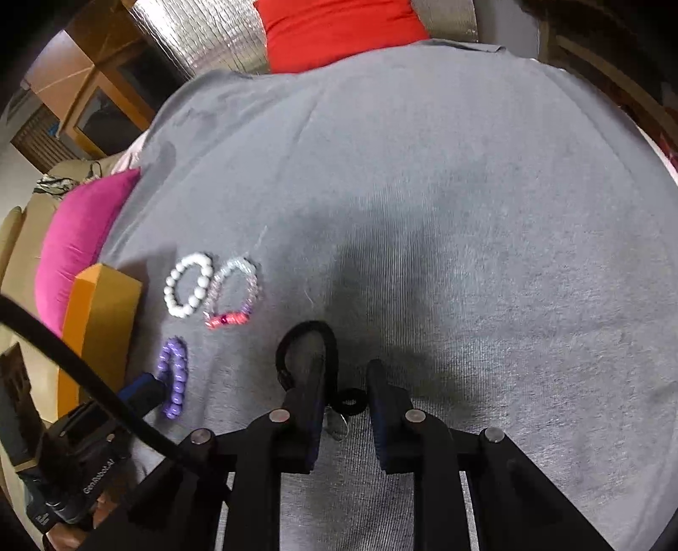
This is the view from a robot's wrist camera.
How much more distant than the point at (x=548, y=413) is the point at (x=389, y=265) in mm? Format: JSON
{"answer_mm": 55}
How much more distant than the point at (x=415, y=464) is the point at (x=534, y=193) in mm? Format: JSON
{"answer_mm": 66}
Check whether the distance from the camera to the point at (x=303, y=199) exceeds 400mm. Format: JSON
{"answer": false}
